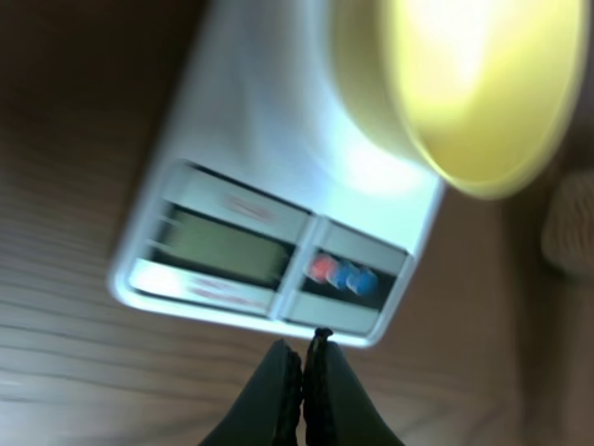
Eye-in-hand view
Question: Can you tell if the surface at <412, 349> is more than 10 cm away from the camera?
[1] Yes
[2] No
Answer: [1] Yes

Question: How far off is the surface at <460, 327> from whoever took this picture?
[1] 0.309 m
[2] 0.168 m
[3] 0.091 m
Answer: [1] 0.309 m

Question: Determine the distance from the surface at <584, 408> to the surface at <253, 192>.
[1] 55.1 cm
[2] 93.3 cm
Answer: [1] 55.1 cm

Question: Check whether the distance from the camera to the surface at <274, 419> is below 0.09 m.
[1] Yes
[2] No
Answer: [1] Yes

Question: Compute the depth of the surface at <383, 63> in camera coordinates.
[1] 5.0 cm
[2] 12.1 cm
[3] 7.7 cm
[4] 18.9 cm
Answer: [2] 12.1 cm

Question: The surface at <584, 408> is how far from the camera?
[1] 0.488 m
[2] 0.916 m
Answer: [1] 0.488 m

